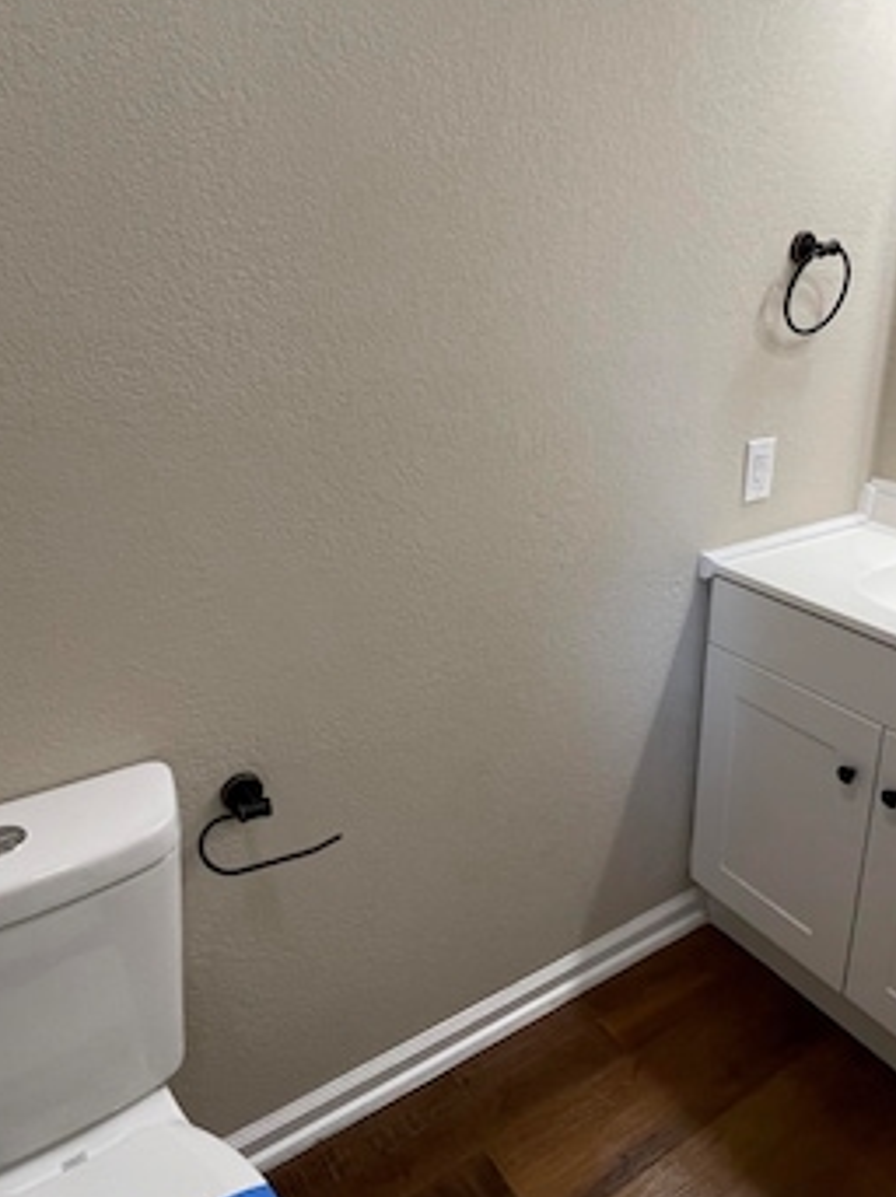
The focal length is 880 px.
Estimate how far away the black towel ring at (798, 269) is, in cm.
155.8
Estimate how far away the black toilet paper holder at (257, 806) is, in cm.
119.1
